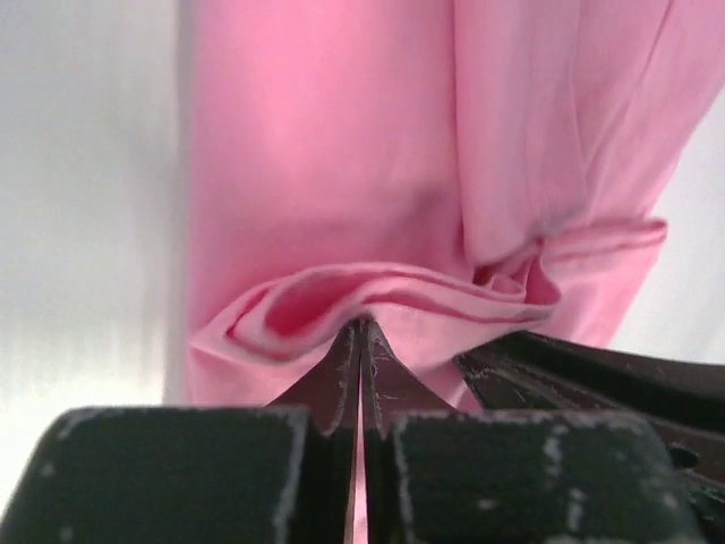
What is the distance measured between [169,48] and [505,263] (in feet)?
0.43

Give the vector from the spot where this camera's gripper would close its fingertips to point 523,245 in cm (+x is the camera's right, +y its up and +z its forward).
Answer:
(6.4, 2.8, 1.3)

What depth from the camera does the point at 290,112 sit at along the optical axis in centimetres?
11.4

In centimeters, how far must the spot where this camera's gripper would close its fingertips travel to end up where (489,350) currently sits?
5.7

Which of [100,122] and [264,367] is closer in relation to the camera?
[100,122]

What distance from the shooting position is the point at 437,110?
0.433ft

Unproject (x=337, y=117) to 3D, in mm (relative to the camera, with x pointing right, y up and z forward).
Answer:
(-6, 43, 120)

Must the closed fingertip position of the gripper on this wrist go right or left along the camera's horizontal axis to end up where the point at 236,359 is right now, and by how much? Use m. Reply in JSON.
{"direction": "left", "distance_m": 0.035}

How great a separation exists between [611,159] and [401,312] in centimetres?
11.1

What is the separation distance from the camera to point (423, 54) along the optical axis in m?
0.12

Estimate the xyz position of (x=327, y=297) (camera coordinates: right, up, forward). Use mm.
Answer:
(-10, -8, 138)

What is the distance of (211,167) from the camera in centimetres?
11.1

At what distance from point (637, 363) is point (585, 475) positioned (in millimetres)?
146

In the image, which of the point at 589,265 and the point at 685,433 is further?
the point at 589,265

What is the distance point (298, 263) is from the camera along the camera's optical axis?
134mm

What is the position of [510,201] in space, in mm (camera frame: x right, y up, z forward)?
(52, 24, 147)

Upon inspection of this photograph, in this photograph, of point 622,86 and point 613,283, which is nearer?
point 622,86

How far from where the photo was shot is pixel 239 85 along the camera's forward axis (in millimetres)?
106

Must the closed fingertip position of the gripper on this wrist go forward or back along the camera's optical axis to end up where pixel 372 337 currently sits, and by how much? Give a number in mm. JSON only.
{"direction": "back", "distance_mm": 30}

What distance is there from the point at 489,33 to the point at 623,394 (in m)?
0.12

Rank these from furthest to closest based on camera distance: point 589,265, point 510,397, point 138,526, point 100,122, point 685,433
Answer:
point 589,265 → point 510,397 → point 685,433 → point 100,122 → point 138,526

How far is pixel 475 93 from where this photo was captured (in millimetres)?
128

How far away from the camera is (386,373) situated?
9.2cm

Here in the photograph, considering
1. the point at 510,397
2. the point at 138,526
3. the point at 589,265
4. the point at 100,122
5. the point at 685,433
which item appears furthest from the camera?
the point at 589,265

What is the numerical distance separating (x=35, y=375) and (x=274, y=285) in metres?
0.07

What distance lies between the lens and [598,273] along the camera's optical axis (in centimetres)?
20.8

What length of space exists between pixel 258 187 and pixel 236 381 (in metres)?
0.06
